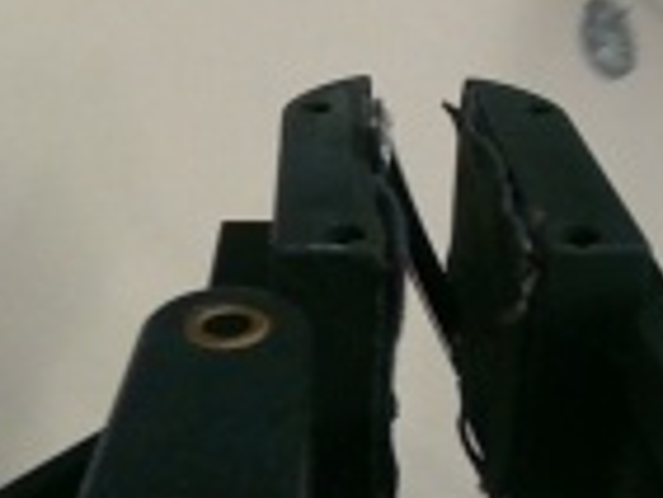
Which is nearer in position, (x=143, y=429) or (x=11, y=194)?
(x=143, y=429)

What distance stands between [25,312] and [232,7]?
9.1 cm

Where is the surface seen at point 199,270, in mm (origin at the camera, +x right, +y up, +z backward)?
(-26, -4, -200)

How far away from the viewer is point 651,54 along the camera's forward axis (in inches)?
11.54

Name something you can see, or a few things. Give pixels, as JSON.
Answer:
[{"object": "thin handle", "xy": [416, 260]}]

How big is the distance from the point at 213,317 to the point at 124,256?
0.409 ft

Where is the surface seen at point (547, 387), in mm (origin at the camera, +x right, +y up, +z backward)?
(16, -10, -80)

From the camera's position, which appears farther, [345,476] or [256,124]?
[256,124]

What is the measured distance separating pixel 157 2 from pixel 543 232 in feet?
0.545

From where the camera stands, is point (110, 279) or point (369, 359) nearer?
point (369, 359)

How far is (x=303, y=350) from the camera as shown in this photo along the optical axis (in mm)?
71

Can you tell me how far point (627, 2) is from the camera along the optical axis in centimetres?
30.0

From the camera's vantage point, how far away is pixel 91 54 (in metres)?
0.212

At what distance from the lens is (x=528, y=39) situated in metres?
0.274

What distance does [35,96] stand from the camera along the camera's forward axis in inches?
7.93

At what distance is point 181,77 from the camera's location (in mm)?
219

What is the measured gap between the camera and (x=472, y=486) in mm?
204
